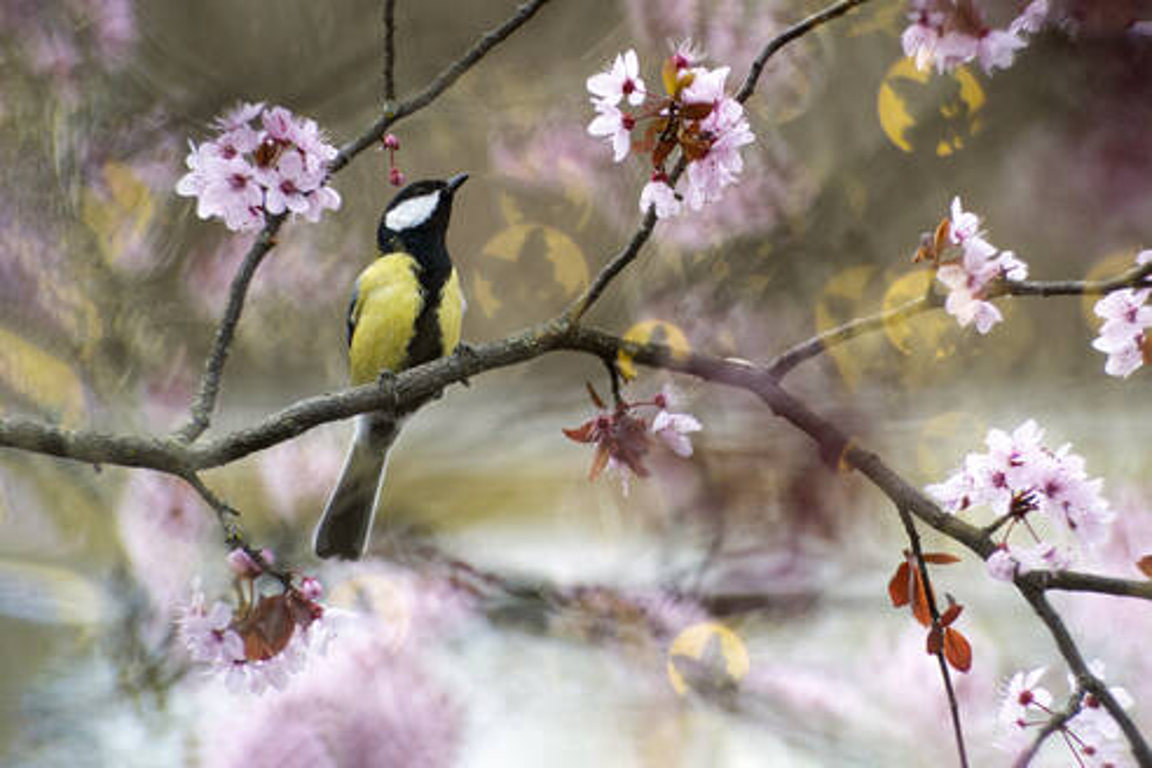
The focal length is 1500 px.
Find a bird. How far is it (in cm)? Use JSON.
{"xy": [392, 343], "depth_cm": 55.8}
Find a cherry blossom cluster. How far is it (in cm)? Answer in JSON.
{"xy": [1029, 495], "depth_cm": 45.4}
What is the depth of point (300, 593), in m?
0.460
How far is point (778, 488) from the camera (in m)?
0.636
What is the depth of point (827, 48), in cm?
62.7
